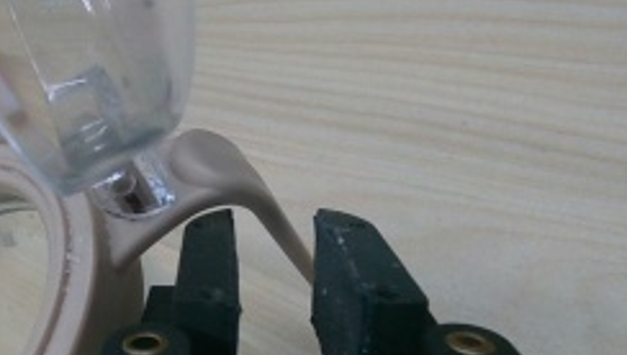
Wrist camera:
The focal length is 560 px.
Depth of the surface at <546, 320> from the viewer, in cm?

15.4cm.

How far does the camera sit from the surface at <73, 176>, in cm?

7.1cm.

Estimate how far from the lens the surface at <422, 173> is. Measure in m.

0.193m.

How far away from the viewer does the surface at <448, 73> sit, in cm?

21.8cm.

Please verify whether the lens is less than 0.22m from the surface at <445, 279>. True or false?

True.

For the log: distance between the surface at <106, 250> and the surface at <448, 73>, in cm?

17.1cm.

